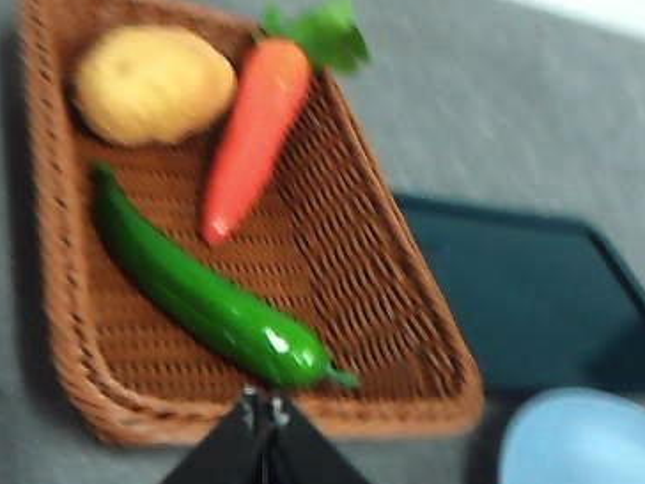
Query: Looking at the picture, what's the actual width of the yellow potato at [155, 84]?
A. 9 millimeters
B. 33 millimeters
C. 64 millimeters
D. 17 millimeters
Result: C. 64 millimeters
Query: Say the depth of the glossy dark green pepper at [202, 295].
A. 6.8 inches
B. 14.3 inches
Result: B. 14.3 inches
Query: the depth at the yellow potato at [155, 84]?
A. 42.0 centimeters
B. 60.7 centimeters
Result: A. 42.0 centimeters
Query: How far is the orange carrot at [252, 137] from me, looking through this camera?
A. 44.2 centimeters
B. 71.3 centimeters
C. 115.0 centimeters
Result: A. 44.2 centimeters
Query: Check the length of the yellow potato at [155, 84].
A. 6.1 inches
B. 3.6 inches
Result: B. 3.6 inches
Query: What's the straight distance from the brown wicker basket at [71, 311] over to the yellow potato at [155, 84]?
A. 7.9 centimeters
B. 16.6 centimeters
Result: B. 16.6 centimeters
